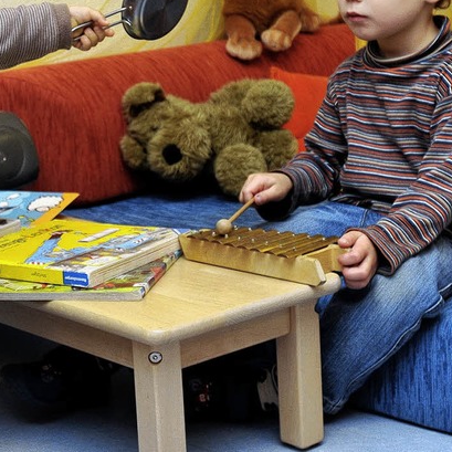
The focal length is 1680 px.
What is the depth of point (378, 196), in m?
2.094
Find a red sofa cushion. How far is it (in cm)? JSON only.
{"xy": [100, 91], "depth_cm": 259.1}
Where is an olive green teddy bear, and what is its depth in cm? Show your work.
Pixel: (208, 132)
Endpoints: (122, 138), (290, 132)
Span in the image = sqrt((290 - 122)^2 + (138 - 132)^2) = 168 px
True span ≈ 25.4 cm
Depth = focal length * true span / span in the image = 1680 * 25.4 / 168 = 254.0 cm
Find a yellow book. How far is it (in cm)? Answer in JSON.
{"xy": [61, 252], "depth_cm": 199.4}
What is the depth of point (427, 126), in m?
2.032
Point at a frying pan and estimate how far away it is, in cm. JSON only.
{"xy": [151, 2], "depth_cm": 205.1}
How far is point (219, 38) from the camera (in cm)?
289.0
